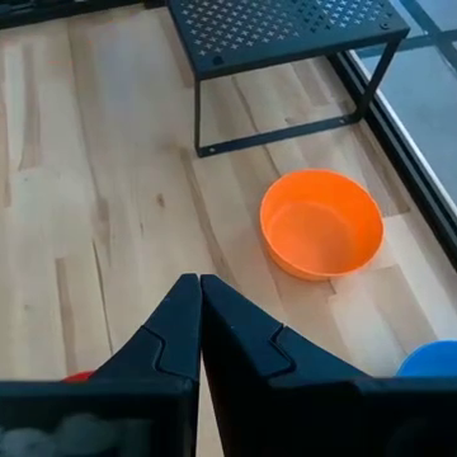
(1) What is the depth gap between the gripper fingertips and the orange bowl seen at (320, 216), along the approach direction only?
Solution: Measured along the approach axis, the fingertips are short of the orange bowl seen at (320, 216) by 33.3 centimeters.
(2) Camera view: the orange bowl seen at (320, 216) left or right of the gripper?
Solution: The orange bowl seen at (320, 216) lies to the gripper's right.
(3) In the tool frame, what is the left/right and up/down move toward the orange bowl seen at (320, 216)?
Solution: To center the orange bowl seen at (320, 216) on the tool axis, the gripper moves 15.7 centimeters right and 9.4 centimeters down.
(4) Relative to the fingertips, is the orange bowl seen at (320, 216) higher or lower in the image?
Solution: In the image, the orange bowl seen at (320, 216) appears higher than the fingertips.
